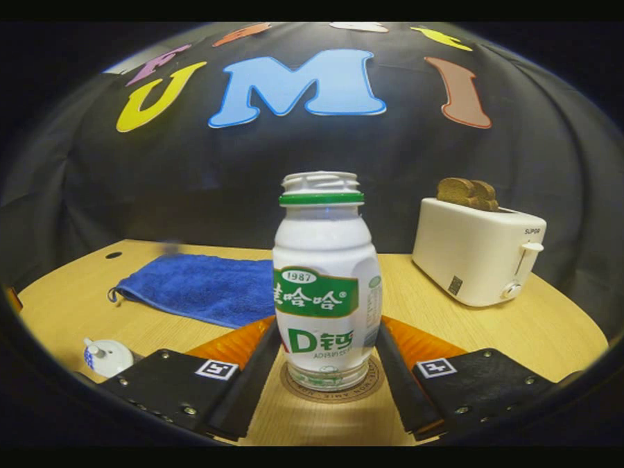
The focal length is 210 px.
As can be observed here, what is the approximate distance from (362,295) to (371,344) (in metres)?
0.049

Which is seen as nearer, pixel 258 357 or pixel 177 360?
pixel 177 360

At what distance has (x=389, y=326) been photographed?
0.115 metres

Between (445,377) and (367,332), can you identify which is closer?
(445,377)

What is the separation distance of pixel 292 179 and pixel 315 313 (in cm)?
7.3

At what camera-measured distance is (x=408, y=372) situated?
6.4cm

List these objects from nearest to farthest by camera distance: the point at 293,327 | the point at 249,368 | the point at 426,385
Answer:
1. the point at 426,385
2. the point at 249,368
3. the point at 293,327

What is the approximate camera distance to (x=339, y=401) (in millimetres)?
109

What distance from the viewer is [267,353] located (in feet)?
0.318

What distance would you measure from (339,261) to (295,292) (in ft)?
0.087

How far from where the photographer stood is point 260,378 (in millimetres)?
80

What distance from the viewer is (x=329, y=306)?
91 millimetres

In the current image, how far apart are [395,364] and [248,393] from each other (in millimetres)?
72

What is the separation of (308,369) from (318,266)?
0.082 metres

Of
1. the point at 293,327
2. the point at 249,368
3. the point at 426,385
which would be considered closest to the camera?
the point at 426,385

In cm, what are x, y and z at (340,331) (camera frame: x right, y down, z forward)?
(1.4, 5.5, 9.5)

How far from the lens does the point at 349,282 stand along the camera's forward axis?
0.299 feet

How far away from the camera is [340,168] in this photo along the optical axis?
0.397 metres

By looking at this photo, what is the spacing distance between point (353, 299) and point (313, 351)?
0.144 feet

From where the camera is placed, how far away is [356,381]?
0.114 metres

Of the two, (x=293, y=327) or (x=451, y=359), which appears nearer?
(x=451, y=359)

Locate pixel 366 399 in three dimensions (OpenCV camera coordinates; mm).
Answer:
(44, 148, 108)

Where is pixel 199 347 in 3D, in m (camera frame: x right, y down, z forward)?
(-0.060, 0.067, 0.082)
